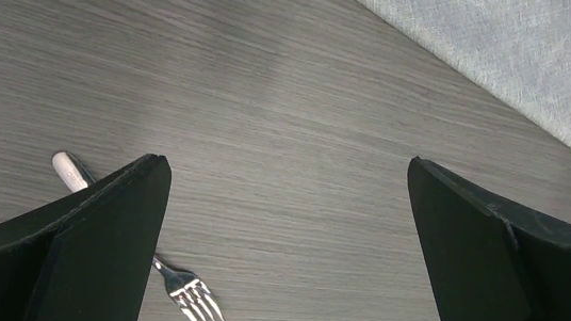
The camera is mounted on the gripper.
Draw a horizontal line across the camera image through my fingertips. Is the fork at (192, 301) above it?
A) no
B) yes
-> A)
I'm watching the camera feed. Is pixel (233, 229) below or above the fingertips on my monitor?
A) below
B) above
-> A)
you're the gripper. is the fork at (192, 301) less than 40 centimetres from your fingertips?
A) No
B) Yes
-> B)
